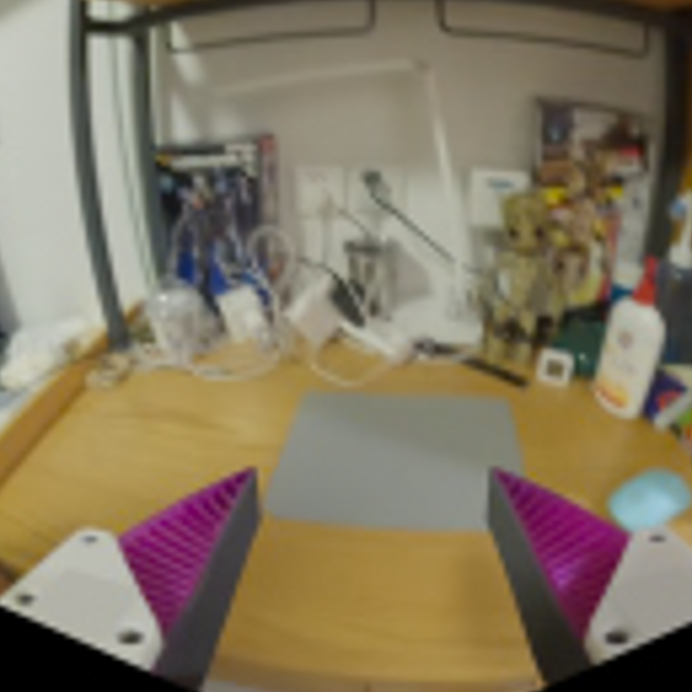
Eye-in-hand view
Where in the image can you see the wooden desk? (Use absent if it's out of view.)
(88, 490)

Find a white bottle and give the pixel. (Use absent if it's out of view.)
(635, 351)

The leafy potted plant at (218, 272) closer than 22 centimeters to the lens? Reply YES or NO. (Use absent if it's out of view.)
absent

What depth would a depth sensor at the camera report for pixel (367, 233)? Report lengths in cm.
About 75.0 centimeters from the camera.

